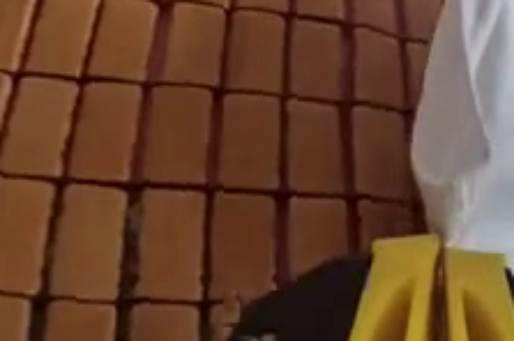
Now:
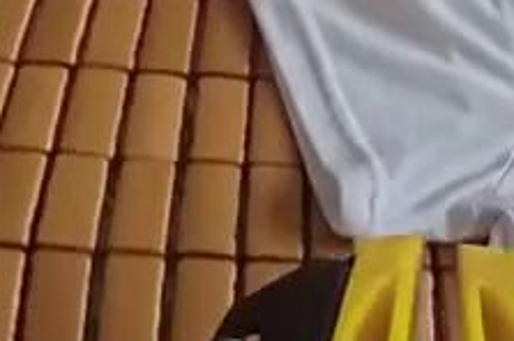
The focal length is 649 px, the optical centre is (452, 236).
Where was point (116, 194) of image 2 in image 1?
out of view
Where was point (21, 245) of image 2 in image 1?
out of view
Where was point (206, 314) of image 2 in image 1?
out of view
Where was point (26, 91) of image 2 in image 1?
out of view
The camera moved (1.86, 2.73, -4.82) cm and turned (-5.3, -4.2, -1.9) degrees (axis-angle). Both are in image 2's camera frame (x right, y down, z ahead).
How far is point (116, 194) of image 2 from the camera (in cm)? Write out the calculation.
Match in image 1: out of view, so can't triangulate
Depth ~ 22.4 cm
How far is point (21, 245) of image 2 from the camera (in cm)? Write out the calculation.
Match in image 1: out of view, so can't triangulate
Depth ~ 20.3 cm
